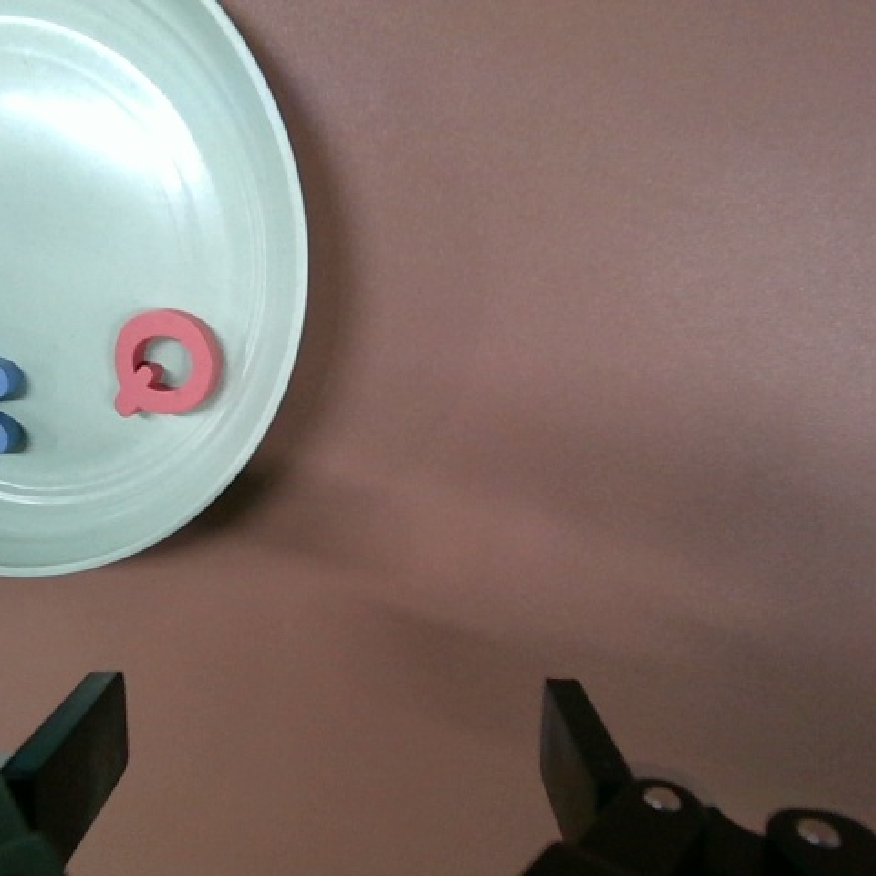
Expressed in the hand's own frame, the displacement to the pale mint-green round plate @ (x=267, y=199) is 22 mm to the left, 130 mm up and 52 mm forward.
